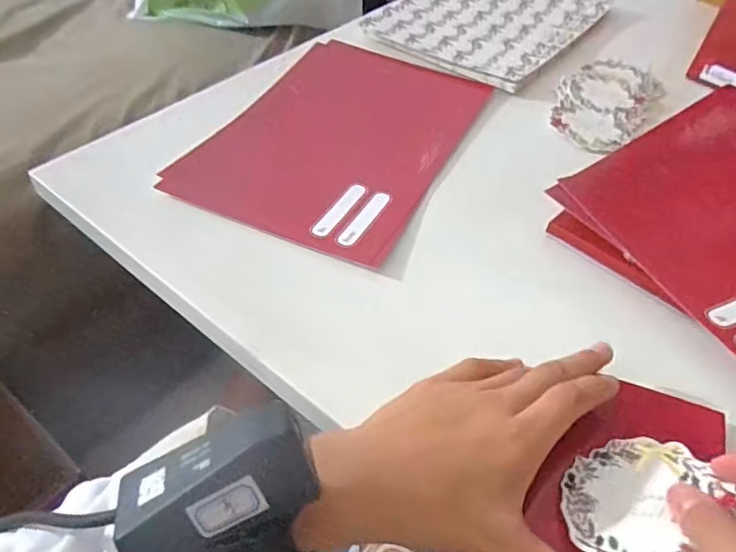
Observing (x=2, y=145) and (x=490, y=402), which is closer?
(x=490, y=402)

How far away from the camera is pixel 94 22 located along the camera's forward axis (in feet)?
2.540

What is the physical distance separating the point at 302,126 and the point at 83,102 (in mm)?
348

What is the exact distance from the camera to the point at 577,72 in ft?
1.788

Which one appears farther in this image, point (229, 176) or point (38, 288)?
point (38, 288)

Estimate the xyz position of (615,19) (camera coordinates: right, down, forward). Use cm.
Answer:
(27.6, -28.7, 63.1)

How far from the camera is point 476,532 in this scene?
0.225m

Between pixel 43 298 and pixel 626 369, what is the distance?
61.7 cm

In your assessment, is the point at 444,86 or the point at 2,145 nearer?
the point at 444,86

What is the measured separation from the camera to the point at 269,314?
327mm

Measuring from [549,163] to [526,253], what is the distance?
4.11 inches

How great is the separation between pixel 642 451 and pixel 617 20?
0.538 m

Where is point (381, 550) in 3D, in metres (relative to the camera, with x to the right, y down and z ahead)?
(0.009, 0.204, 0.413)

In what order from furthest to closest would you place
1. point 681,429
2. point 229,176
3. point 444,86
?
point 444,86
point 229,176
point 681,429

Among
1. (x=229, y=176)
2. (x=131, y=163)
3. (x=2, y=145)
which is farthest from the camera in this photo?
(x=2, y=145)

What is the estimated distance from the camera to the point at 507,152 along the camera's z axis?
447 millimetres

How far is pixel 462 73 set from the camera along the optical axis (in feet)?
1.689

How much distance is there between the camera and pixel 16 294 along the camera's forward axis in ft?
1.998

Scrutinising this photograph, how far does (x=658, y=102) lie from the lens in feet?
1.706

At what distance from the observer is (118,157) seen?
1.448 feet

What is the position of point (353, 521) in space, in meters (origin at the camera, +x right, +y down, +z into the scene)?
(-0.006, 0.094, 0.213)

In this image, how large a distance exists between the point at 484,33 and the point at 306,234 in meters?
0.344

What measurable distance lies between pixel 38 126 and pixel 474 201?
0.508 metres
